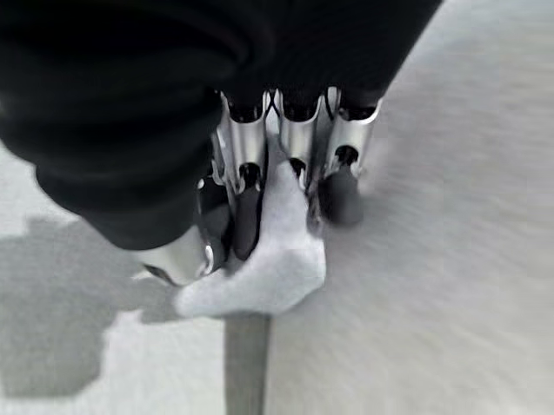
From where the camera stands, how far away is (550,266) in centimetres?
10.8

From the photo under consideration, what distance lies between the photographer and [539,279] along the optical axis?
0.356ft

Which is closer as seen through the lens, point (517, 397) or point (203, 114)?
point (203, 114)

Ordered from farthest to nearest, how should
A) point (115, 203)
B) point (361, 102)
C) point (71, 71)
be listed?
point (361, 102) → point (115, 203) → point (71, 71)

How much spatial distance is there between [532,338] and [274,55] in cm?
13.2

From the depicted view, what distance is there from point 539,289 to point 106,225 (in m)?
0.152

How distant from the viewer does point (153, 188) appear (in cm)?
6.6

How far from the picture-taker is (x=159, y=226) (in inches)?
2.88

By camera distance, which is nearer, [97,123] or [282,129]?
[97,123]

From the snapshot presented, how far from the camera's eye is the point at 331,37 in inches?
2.47

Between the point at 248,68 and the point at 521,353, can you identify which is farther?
the point at 521,353

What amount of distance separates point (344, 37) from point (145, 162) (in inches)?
2.04

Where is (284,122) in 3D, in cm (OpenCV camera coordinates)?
(0.3, -3.5, 11.6)

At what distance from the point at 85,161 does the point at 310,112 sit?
8.4cm

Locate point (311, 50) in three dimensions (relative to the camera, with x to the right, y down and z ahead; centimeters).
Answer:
(0.8, -3.6, 6.6)

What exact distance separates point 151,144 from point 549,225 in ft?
0.475

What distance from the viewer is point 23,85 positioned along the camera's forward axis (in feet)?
0.146

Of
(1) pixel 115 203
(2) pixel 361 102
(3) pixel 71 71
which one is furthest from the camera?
(2) pixel 361 102

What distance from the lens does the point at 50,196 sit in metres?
0.064

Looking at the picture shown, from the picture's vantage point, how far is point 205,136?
67 millimetres

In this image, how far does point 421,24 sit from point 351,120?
0.136 ft

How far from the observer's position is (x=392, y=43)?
67mm

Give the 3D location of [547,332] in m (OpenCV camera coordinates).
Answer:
(0.099, 0.046, 0.101)
